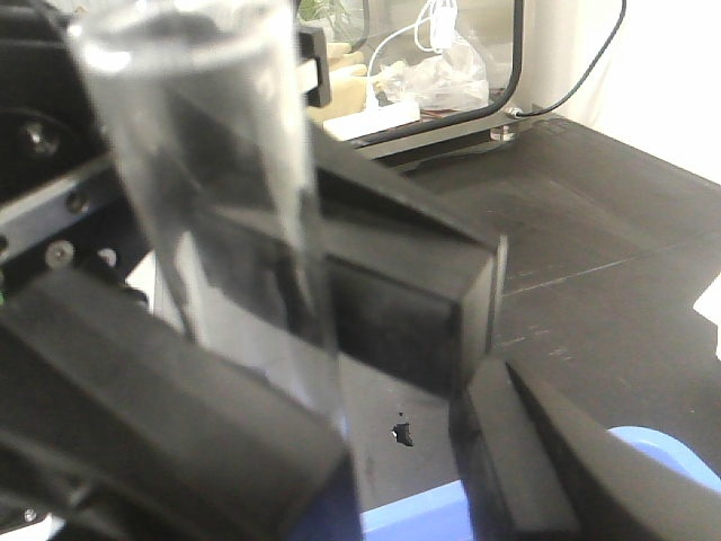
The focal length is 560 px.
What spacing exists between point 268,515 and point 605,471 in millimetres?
44

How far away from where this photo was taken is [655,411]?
460 millimetres

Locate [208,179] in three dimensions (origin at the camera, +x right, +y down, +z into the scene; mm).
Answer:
(-23, -12, 85)

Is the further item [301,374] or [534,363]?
[534,363]

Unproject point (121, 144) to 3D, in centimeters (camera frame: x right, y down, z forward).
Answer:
(-3.5, -1.6, 8.0)

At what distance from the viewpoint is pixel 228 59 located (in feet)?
0.235

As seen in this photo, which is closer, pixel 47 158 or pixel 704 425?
pixel 47 158

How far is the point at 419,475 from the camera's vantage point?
0.426 m

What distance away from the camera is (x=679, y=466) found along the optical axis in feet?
1.112

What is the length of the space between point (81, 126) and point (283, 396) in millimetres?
89

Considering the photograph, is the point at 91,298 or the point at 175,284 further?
the point at 175,284

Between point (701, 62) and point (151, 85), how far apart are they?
0.854 meters

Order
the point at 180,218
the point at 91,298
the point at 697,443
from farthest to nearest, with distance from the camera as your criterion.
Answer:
the point at 697,443 → the point at 180,218 → the point at 91,298

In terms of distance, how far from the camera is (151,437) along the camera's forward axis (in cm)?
5.8

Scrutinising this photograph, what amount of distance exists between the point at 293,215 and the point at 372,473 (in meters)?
0.383

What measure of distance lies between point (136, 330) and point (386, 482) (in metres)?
0.393

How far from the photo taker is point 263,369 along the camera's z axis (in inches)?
3.59

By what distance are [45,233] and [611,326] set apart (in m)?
0.557

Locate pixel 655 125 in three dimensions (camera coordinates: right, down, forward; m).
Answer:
(0.440, -0.196, 0.841)

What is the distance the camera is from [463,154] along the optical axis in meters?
0.972

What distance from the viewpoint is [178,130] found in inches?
3.05

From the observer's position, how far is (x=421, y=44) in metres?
0.877

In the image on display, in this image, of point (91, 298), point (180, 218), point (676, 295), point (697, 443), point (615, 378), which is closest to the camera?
point (91, 298)
